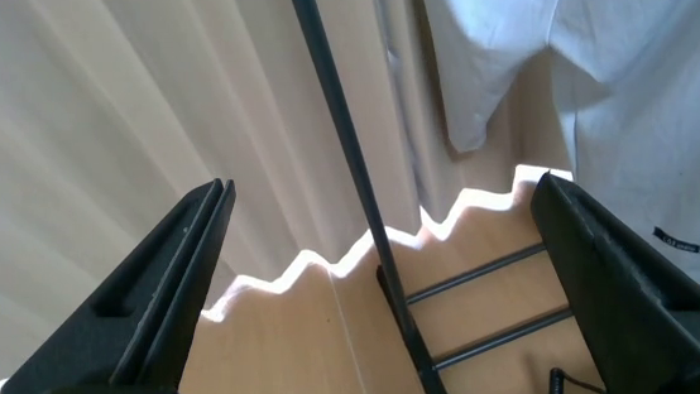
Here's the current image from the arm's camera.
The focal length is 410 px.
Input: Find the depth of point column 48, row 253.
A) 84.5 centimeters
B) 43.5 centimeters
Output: A
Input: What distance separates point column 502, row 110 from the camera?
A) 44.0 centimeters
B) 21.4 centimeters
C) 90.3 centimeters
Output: C
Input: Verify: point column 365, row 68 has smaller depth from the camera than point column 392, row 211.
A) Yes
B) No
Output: A
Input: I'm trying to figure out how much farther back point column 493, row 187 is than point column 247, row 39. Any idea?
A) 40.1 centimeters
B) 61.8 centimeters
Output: A
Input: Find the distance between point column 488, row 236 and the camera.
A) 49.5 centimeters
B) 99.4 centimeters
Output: B
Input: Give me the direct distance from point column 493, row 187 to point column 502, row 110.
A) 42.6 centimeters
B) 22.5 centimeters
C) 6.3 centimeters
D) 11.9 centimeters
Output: B
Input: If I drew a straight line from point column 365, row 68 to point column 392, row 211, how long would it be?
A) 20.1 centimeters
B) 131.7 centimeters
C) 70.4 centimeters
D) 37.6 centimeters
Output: D
